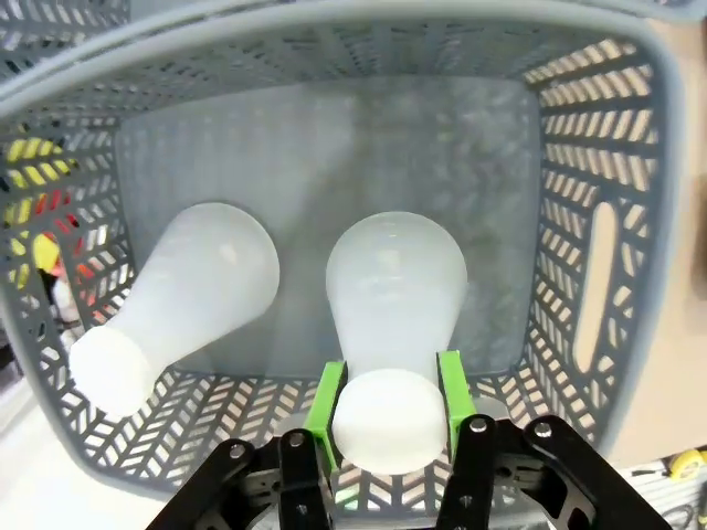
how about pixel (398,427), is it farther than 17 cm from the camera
no
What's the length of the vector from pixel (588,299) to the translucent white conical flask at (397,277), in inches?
roughly 6.4 in
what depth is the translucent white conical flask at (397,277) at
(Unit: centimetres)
roughly 18.1 cm
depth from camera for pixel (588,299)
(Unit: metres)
roughly 0.252 m
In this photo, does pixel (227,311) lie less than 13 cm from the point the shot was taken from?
no
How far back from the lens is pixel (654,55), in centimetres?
roughly 8.9 cm
